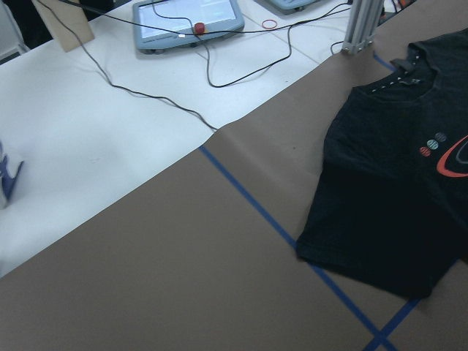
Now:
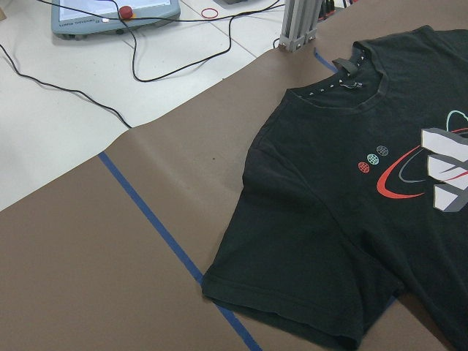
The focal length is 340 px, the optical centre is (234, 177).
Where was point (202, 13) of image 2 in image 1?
[263, 24]
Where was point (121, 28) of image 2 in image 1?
[195, 42]
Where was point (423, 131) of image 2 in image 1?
out of view
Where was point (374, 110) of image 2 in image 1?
[431, 103]
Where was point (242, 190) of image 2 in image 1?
[321, 173]
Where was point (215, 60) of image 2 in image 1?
[278, 65]
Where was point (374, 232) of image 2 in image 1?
[438, 204]
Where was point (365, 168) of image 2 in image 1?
[426, 152]
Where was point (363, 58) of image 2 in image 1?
[417, 57]
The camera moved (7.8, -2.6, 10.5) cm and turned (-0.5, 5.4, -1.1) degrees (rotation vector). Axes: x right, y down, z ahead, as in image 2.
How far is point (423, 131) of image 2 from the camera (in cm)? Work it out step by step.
Match in image 1: out of view, so can't triangulate
Depth: about 52.1 cm
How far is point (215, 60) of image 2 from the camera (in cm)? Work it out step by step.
Match in image 1: (278, 65)
Lens distortion: small
With the camera's turn undone = (278, 65) rotated by (0.5, -5.4, 1.1) degrees = (248, 63)
Shift in x = 248 - 215 = 33 px
Pixels from centre = 248 - 234 = 14 px
Depth = (focal length * move right - pixels from centre * move ahead) / shift = (340 * 7.8 - 14 * 10.5) / 33 = (2652 - 147) / 33 = 2505 / 33 = 75.9 cm
